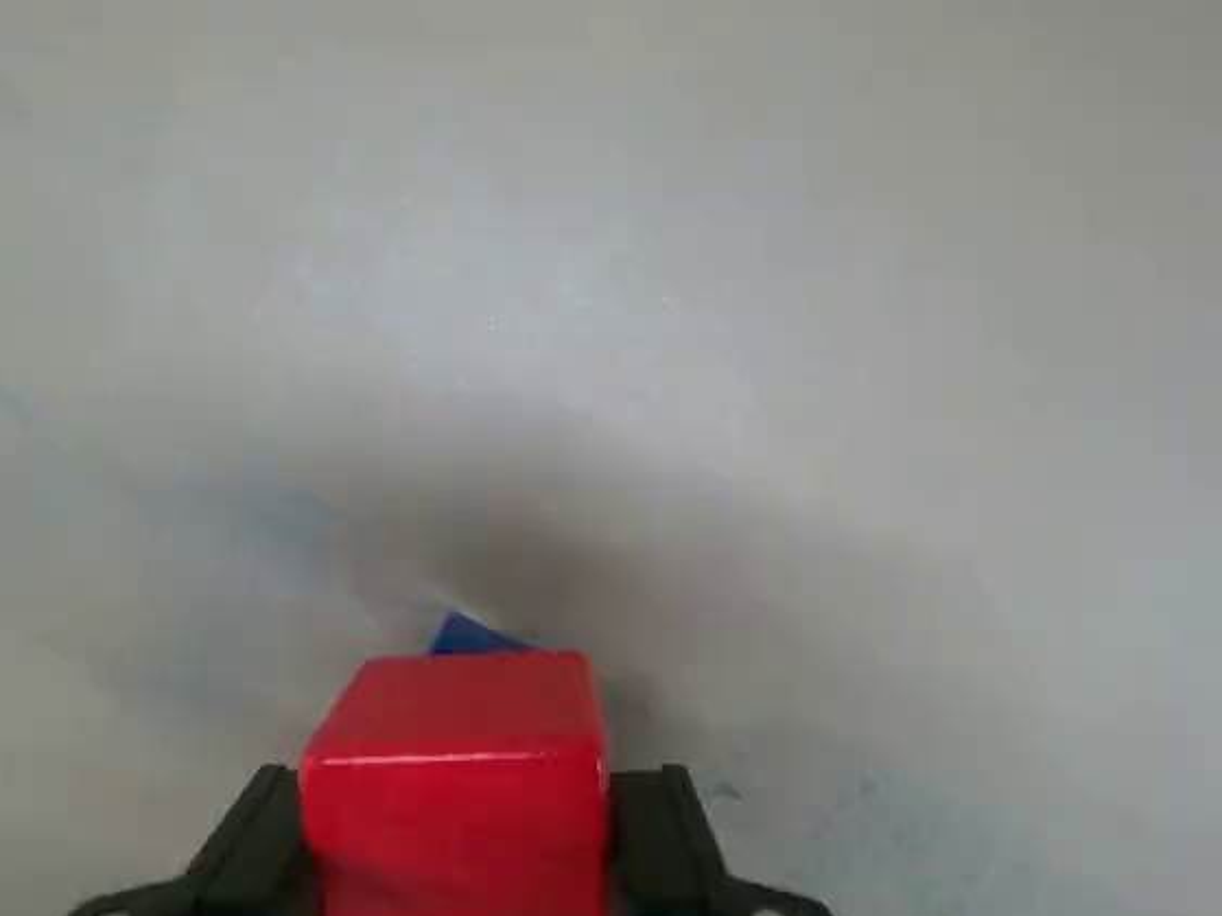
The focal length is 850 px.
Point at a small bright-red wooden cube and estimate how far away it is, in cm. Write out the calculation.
Pixel: (460, 831)
Edge pixels: (302, 824), (607, 814)
Apparent size = √((607 − 302)² + (824 − 814)²) = 305 px
Actual size ≈ 4.3 cm
Distance from the camera = focal length × actual size / apparent size = 850 × 4.3 / 305 = 12.0 cm
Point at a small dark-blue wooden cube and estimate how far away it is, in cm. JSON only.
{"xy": [473, 635], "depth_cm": 23.1}
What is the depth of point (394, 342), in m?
0.23
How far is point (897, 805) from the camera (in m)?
0.24
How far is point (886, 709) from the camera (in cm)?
23.7
